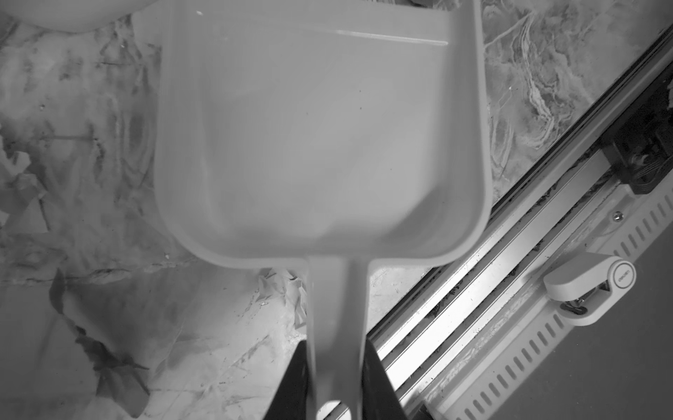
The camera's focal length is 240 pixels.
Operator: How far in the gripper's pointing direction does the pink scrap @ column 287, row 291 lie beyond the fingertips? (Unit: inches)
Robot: About 3.2 inches
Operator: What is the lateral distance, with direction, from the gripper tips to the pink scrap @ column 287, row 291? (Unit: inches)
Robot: Left: 1.3 inches
